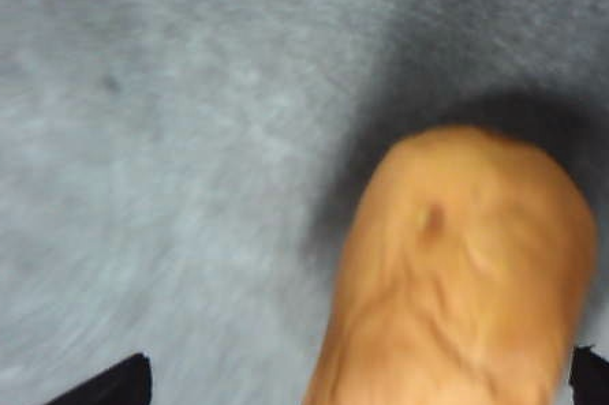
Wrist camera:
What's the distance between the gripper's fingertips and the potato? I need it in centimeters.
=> about 2.5 cm
